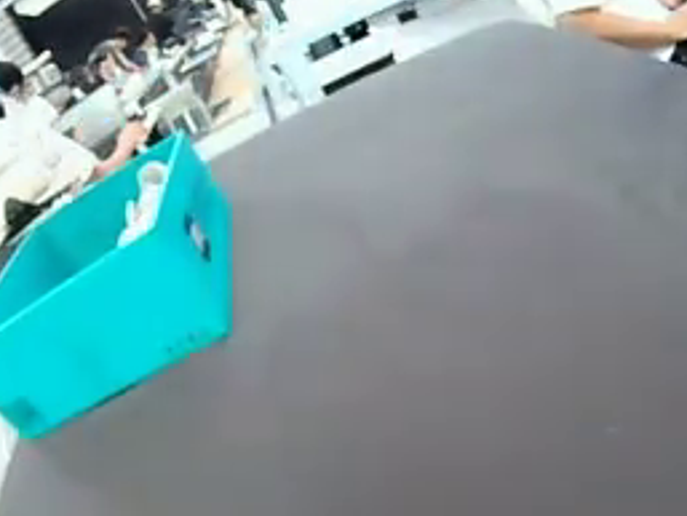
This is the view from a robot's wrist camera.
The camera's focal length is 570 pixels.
In the depth comparison of the spot at pixel (52, 172) and the spot at pixel (308, 506), the closer one is the spot at pixel (308, 506).
Measured from the camera, the spot at pixel (78, 172) is 64.4 inches away.
How much farther the spot at pixel (177, 100) is than the spot at pixel (469, 145) from the camera: 75.7 inches.
From where the picture was taken, the spot at pixel (193, 308) is about 21.3 inches away.
